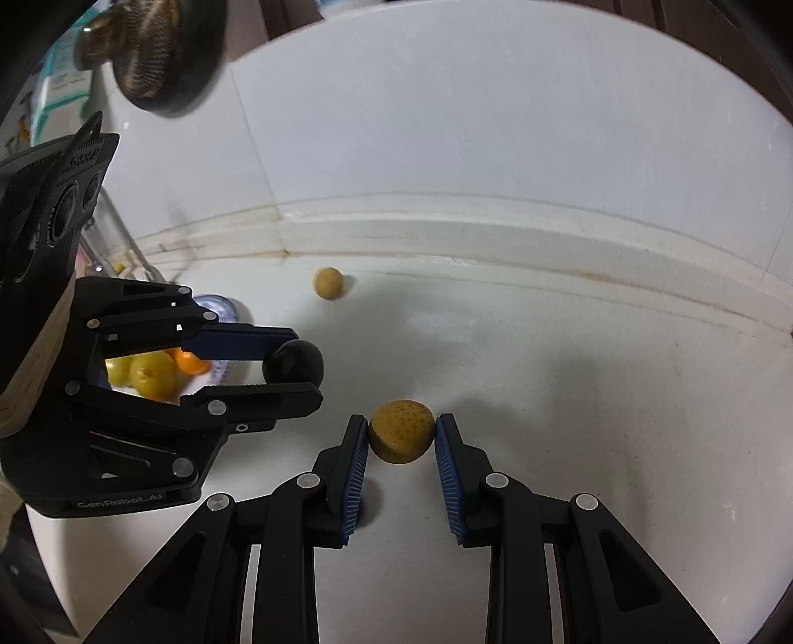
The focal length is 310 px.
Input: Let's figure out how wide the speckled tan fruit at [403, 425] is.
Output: Approximately 1.0 inches.
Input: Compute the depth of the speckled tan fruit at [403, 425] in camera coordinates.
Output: Its depth is about 4.3 inches.
